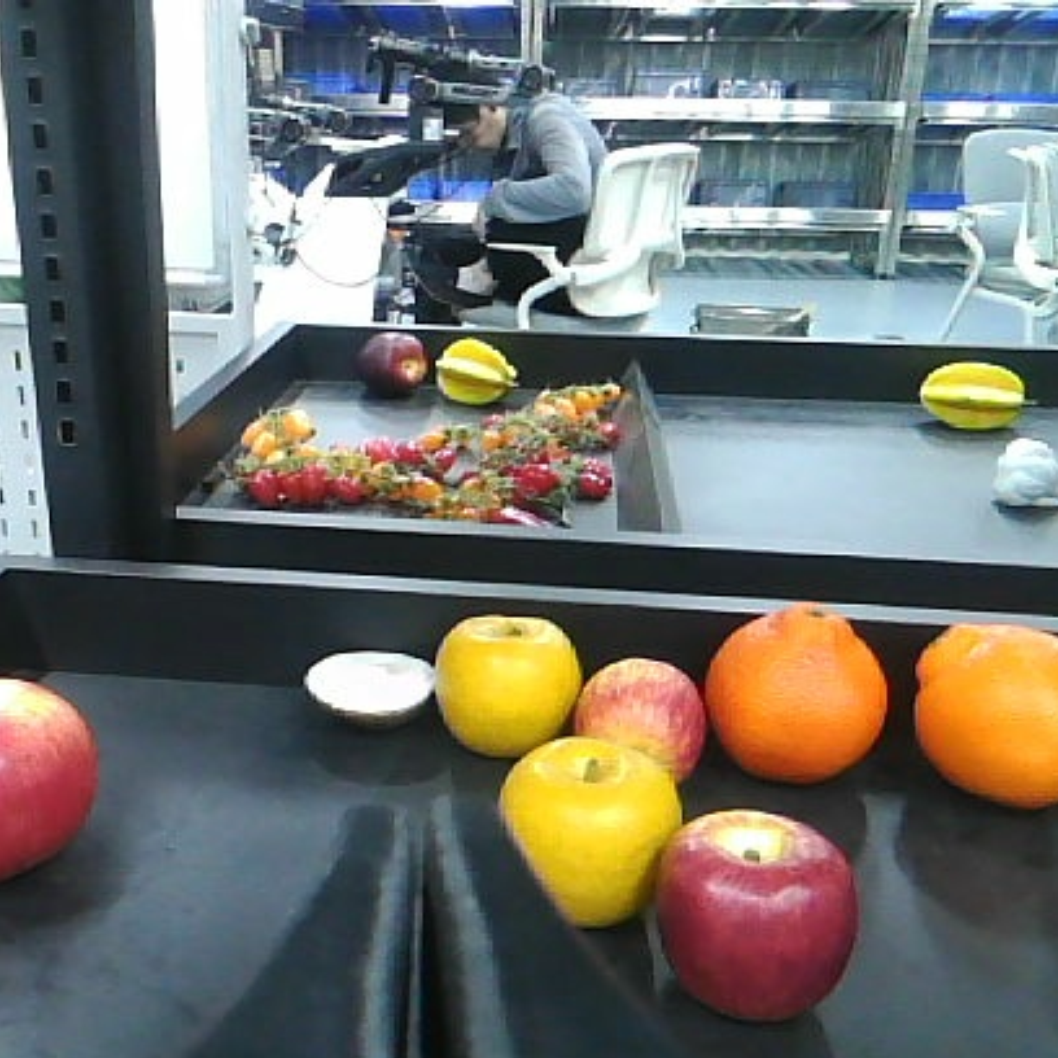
In camera coordinates, the yellow apple at (506,672) has a depth of 27 in.
The width of the yellow apple at (506,672) is 3 in.
